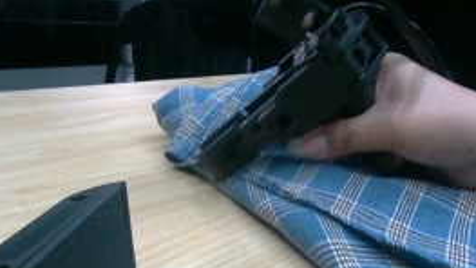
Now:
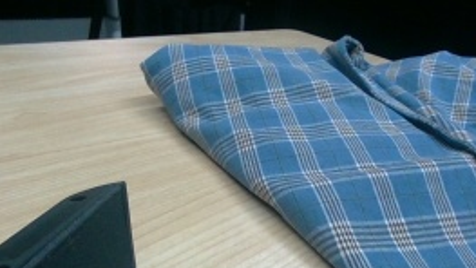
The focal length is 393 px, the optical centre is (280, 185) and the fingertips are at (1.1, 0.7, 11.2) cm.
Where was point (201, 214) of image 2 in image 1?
[210, 237]
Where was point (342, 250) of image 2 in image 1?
[341, 263]
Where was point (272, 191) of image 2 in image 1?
[275, 211]
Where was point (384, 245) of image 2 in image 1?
[379, 262]
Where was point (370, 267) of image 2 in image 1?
out of view
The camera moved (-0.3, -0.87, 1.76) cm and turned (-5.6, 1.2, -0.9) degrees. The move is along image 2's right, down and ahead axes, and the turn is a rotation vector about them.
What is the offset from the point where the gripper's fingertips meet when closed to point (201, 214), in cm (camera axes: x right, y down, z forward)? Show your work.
Same point in image 1: (210, 237)
Lens distortion: small
With the camera's turn undone = (210, 237) rotated by (5.6, -1.2, 0.9) degrees = (202, 197)
Parallax in y = 197 - 214 = -17 px
Pixels from centre = 197 - 185 = 12 px
Depth = (focal length * move down - pixels from centre * move ahead) / parallax = (393 * (-0.87) - 12 * 1.76) / (-17) = (-341.91 - 21.12) / (-17) = -363.03 / (-17) = 21.4 cm
Right of the camera = (x - centre x) * depth / focal length = (201 - 280) * 21.4 / 393 = -4.3 cm
Down from the camera = (y - centre y) * depth / focal length = (214 - 185) * 21.4 / 393 = 1.6 cm
Offset = (right, down, depth) - fingertips = (-4.3, 1.6, 21.4) - (1.1, 0.7, 11.2) = (-5.4, 0.9, 10.2) cm
Is that point where the fingertips would close? no
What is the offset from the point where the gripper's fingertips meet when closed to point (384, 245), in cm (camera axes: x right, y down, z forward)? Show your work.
Same point in image 1: (379, 262)
Lens distortion: small
With the camera's turn undone = (379, 262) rotated by (5.6, -1.2, 0.9) degrees = (368, 224)
Parallax in y = 224 - 245 = -21 px
Pixels from centre = 224 - 185 = 39 px
Depth = (focal length * move down - pixels from centre * move ahead) / parallax = (393 * (-0.87) - 39 * 1.76) / (-21) = (-341.91 - 68.64) / (-21) = -410.55 / (-21) = 19.6 cm
Right of the camera = (x - centre x) * depth / focal length = (384 - 280) * 19.6 / 393 = 5.2 cm
Down from the camera = (y - centre y) * depth / focal length = (245 - 185) * 19.6 / 393 = 3.0 cm
Offset = (right, down, depth) - fingertips = (5.2, 3.0, 19.6) - (1.1, 0.7, 11.2) = (4.1, 2.3, 8.4) cm
Is that point where the fingertips would close? no
